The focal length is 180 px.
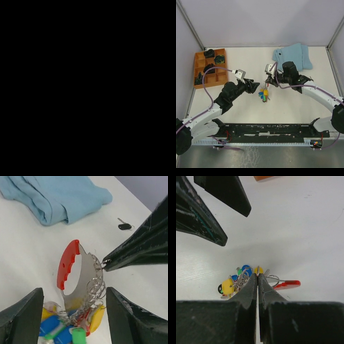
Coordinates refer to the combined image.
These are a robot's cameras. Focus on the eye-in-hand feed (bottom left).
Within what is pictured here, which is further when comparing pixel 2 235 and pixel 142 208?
pixel 142 208

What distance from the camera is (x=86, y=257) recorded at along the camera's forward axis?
22.1 centimetres

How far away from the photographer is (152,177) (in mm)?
706

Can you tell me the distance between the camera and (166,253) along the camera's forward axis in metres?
0.181

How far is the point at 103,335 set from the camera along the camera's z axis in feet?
1.105

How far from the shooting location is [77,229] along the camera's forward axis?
0.481 m

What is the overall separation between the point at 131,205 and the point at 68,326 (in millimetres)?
523

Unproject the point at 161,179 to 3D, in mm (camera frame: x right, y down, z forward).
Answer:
(289, -300, 685)

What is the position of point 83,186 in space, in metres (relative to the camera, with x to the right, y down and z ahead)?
(-0.002, -0.210, 0.519)

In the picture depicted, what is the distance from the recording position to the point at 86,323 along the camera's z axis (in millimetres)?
247

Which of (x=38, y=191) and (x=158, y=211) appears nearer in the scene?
(x=158, y=211)

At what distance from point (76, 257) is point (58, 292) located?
10.7cm

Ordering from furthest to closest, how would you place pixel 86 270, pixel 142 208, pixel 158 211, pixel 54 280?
pixel 142 208, pixel 54 280, pixel 86 270, pixel 158 211

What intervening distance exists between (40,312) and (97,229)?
16.07 inches

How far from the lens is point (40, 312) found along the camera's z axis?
0.132 meters

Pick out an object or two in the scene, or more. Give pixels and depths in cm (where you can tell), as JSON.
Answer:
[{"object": "keys", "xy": [69, 330], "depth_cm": 28.5}, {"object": "keyring", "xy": [67, 264]}]

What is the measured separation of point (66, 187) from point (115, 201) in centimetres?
21.5

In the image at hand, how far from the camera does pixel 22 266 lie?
357mm
